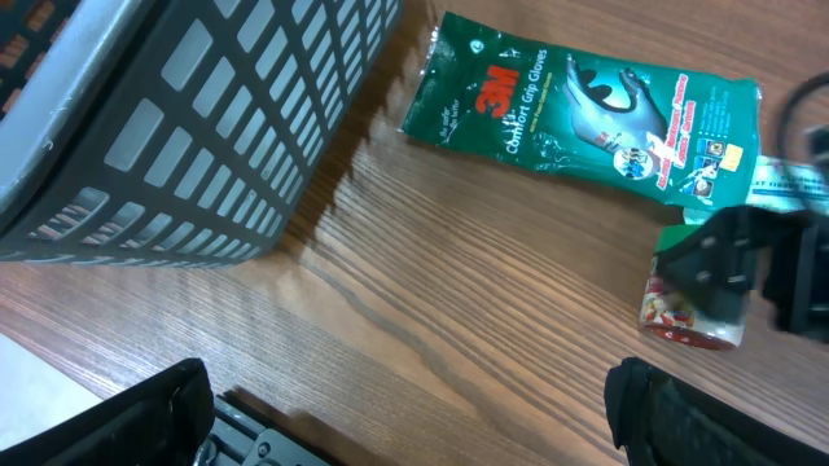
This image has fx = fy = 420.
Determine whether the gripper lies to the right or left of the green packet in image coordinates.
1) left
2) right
1) left
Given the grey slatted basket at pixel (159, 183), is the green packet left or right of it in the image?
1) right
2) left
1) right
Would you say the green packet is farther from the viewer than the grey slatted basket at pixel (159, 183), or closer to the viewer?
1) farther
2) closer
1) farther
